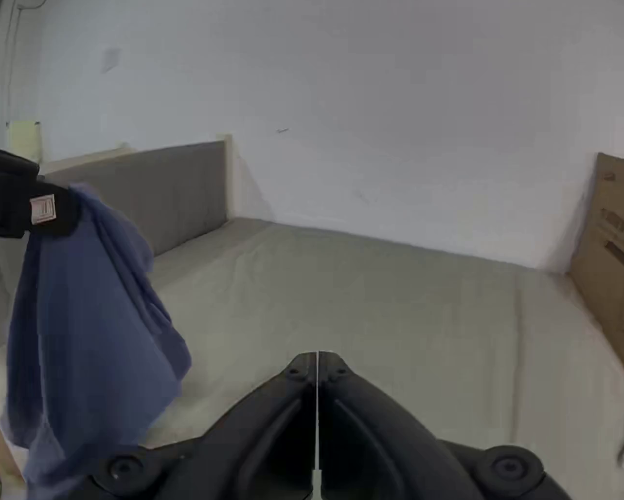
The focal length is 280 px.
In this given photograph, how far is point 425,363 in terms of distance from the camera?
1.576ft

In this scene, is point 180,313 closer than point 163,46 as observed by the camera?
Yes

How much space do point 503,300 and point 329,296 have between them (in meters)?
0.50

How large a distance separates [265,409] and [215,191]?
1.16 m

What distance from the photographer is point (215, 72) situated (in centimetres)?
105.4

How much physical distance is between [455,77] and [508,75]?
0.20 meters

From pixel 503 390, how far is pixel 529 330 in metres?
0.24

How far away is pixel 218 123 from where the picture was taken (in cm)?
115.1

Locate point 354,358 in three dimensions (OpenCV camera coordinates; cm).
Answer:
(8.1, 20.8, 49.9)

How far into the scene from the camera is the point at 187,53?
3.484 feet

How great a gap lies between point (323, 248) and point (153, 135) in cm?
121.6

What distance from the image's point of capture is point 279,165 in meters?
1.12

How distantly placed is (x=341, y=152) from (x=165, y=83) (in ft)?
3.49

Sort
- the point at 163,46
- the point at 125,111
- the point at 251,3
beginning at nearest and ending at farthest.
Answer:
the point at 251,3 → the point at 163,46 → the point at 125,111

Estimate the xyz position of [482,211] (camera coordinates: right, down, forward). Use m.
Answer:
(0.618, -0.136, 0.875)

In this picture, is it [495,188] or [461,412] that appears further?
[495,188]

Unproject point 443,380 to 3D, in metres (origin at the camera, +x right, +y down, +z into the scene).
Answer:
(0.240, 0.243, 0.436)

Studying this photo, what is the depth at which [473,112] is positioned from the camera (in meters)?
0.76

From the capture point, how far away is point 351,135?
0.96 meters

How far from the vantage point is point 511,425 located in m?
0.32

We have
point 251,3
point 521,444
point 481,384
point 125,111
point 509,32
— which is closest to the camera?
point 521,444

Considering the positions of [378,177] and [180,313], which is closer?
[180,313]

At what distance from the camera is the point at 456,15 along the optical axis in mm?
630
